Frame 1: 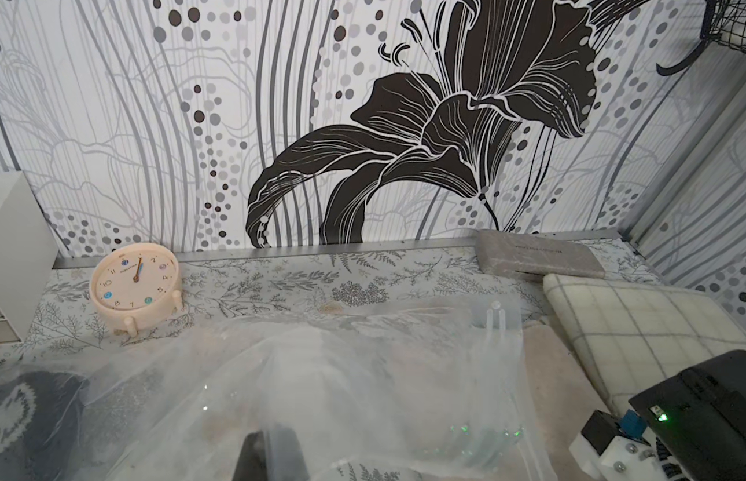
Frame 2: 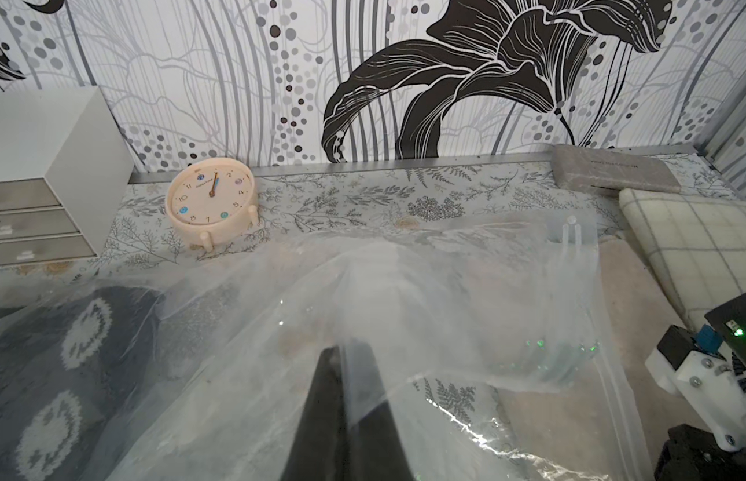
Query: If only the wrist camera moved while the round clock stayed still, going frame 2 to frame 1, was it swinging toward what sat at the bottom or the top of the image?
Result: the top
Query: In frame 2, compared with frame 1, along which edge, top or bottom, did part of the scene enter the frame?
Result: bottom
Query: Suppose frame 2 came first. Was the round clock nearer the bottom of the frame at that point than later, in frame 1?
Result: no
